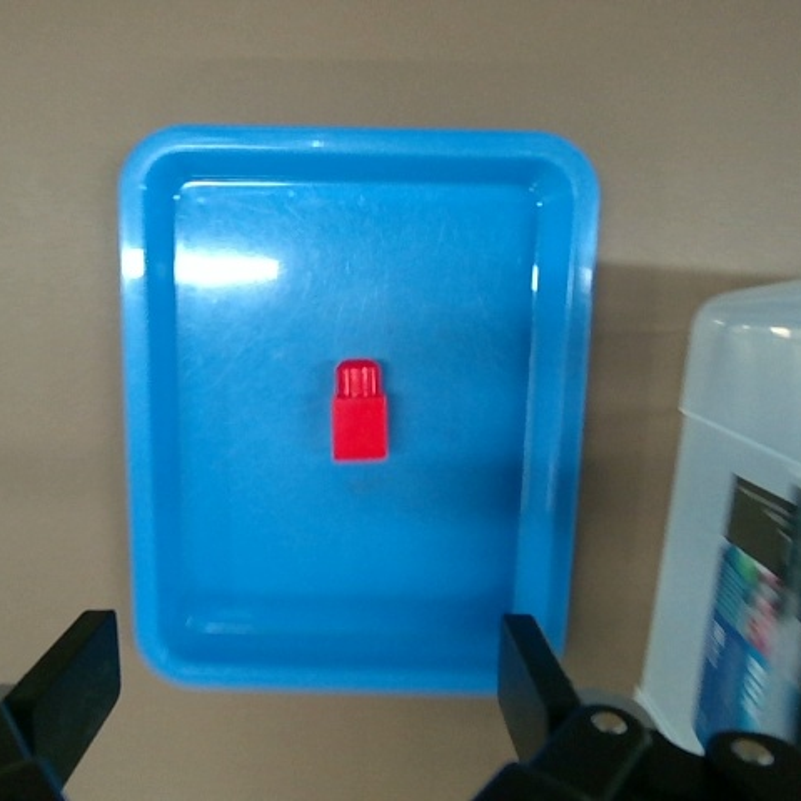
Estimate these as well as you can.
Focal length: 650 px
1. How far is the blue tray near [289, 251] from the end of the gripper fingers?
Straight-line range from the fingertips to the blue tray near [289, 251]: 271 mm.
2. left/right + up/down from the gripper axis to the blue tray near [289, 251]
The sideways and vertical offset from the gripper's axis to the blue tray near [289, 251] is 26 mm left and 135 mm up.
